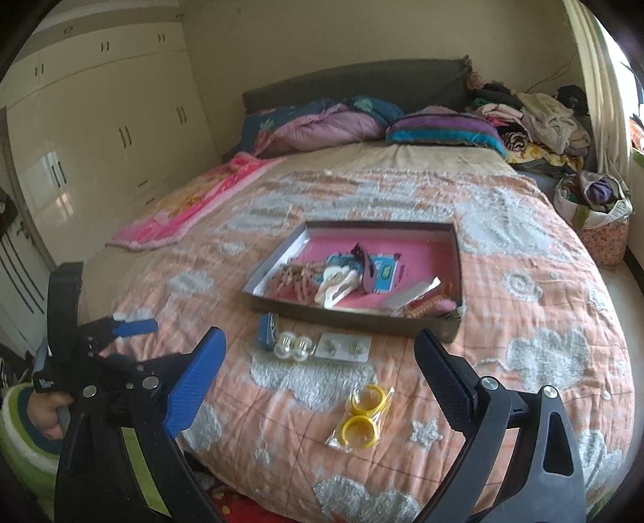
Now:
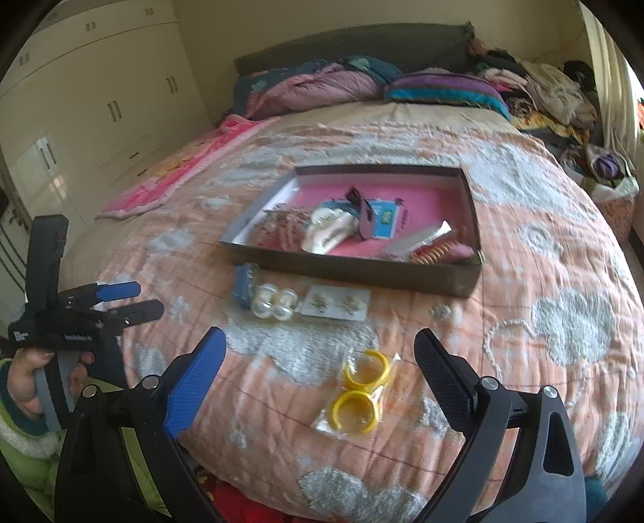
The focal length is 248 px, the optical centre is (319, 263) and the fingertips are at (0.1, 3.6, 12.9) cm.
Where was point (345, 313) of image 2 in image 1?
[351, 356]
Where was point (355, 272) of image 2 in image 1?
[359, 322]
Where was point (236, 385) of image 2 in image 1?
[261, 412]
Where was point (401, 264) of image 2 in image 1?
[397, 318]
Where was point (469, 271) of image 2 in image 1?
[452, 322]
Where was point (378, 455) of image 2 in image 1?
[377, 465]
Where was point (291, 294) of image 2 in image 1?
[307, 340]
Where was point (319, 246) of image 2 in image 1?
[329, 299]
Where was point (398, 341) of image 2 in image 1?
[393, 377]
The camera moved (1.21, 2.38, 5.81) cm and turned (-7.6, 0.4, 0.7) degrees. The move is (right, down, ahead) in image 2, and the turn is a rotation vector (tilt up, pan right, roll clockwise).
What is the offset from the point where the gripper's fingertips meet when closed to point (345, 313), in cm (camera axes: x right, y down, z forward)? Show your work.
Match in image 1: (351, 356)
Lens distortion: small
Without the rotation = (351, 356) rotated by (7.6, -0.4, -0.7) degrees = (349, 320)
Shift in y = 320 − 313 = 7 px, too small to triangulate
Estimated depth ≈ 22.7 cm
Right of the camera = (x − centre x) × depth / focal length = (345 − 319) × 22.7 / 248 = 2.4 cm
Down from the camera = (y − centre y) × depth / focal length = (313 − 263) × 22.7 / 248 = 4.6 cm
From the fingertips = (right, down, depth) − fingertips = (2.4, 4.6, 22.7) − (0.1, 3.6, 12.9) = (2.3, 1.0, 9.8) cm
Is that point where the fingertips would close? no
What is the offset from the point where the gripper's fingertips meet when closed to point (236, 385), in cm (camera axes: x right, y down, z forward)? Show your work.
Match in image 1: (261, 412)
Lens distortion: large, but it mostly cancels out here
Without the rotation = (261, 412) rotated by (7.6, -0.4, -0.7) degrees = (265, 371)
Shift in x = 265 − 236 = 29 px
Pixels from centre = 265 − 319 = -54 px
Depth = (focal length × move right − pixels from centre × move ahead) / shift = (248 × 1.21 − (-54) × 5.81) / 29 = (300.08 − (-313.74)) / 29 = 613.82 / 29 = 21.2 cm
Right of the camera ≈ -8.2 cm
Down from the camera ≈ 11.9 cm
From the fingertips = (right, down, depth) − fingertips = (-8.2, 11.9, 21.2) − (0.1, 3.6, 12.9) = (-8.3, 8.3, 8.3) cm
Is that point where the fingertips would close? no
